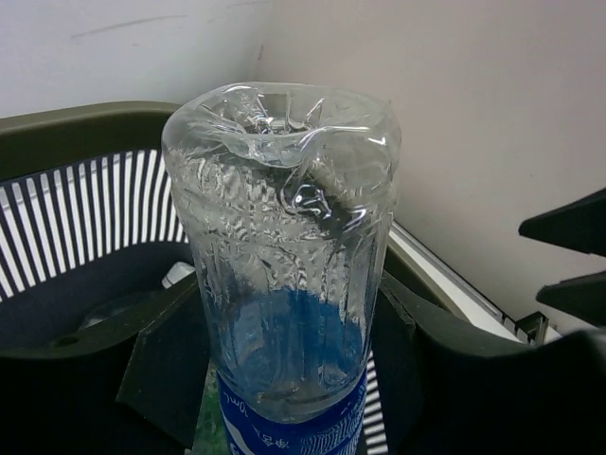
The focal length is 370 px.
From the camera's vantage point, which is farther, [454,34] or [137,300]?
[454,34]

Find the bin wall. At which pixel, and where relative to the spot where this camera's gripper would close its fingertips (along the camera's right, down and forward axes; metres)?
(86, 228), offset (-0.114, -0.018, 0.053)

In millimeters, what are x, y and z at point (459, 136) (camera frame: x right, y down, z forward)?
(258, -153, 623)

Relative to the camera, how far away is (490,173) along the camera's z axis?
0.628 metres

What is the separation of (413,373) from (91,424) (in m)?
0.063

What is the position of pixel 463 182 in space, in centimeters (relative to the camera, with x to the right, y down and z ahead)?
(28.0, -8.1, 66.1)

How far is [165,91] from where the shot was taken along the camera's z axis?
603 mm

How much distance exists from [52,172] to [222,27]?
1.778 feet

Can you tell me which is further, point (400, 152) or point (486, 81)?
point (400, 152)

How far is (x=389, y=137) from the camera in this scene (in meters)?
0.663

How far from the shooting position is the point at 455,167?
2.143ft

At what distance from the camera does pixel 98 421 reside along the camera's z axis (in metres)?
0.065

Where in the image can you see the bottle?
(289,257)

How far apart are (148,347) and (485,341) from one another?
0.236 feet

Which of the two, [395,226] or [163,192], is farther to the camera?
[395,226]

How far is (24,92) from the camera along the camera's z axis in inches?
16.55

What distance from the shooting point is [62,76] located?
17.52 inches

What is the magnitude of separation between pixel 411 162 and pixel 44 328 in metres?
0.614

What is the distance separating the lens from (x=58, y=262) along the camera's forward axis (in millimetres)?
206
